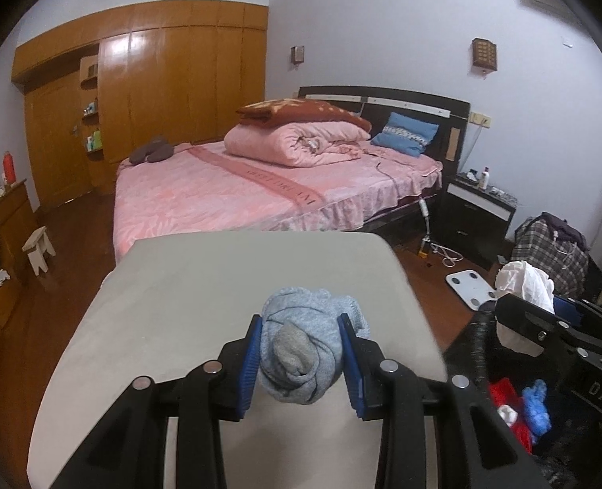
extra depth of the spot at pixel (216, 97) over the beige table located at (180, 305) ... 2.32 m.
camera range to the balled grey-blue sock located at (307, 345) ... 0.09 m.
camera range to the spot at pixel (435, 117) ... 1.47 m.
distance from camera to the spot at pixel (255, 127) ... 1.17 m.
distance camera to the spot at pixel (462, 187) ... 1.25 m.
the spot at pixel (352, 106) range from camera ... 2.02 m.
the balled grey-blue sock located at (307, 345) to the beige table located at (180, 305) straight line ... 0.30 m.
